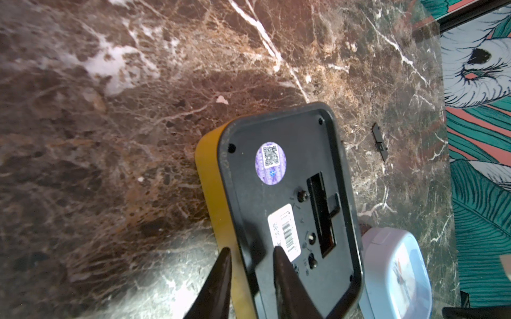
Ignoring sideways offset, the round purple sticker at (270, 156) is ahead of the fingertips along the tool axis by 1.2 inches.
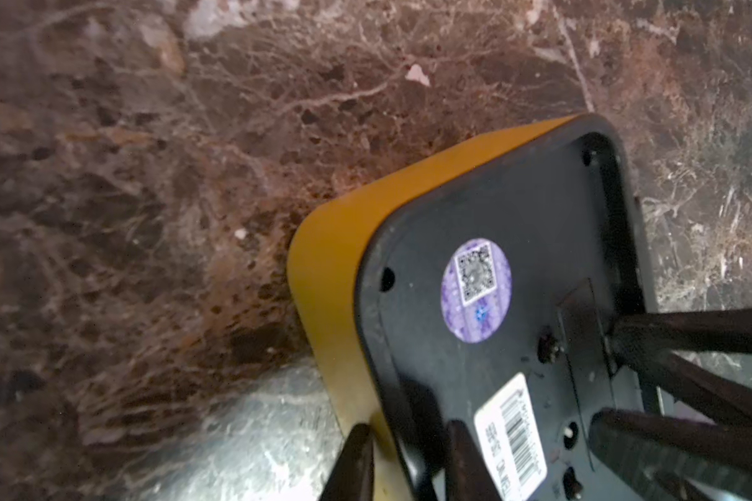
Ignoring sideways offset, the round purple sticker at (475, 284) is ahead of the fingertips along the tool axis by 0.8 inches.
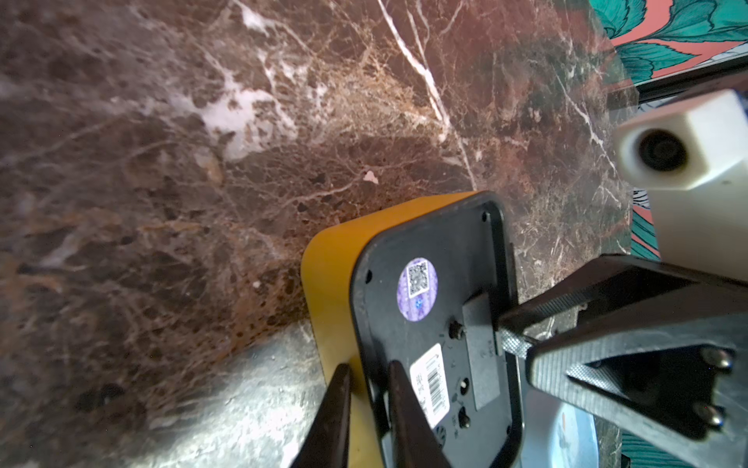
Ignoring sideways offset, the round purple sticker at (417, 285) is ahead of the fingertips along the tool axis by 0.8 inches.
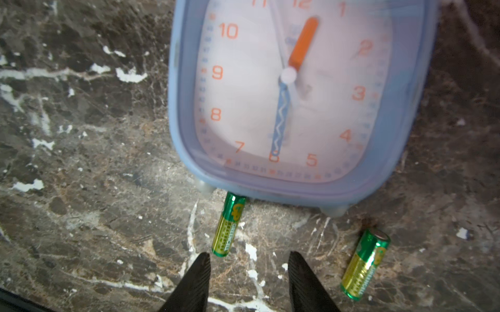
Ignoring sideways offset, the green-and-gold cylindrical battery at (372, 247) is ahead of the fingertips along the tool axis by 0.6 inches.
